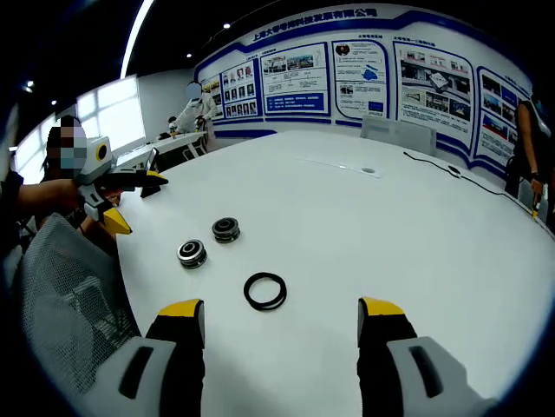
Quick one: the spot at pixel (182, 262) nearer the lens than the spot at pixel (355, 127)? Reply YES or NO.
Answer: YES
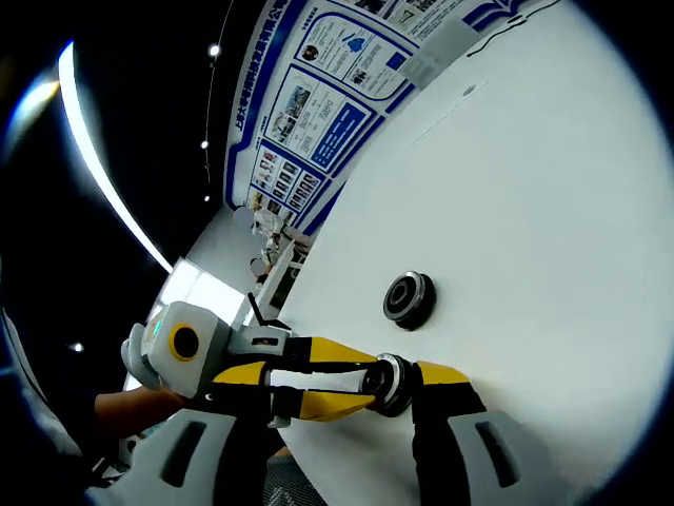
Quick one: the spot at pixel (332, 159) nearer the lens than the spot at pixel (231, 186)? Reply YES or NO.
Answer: YES
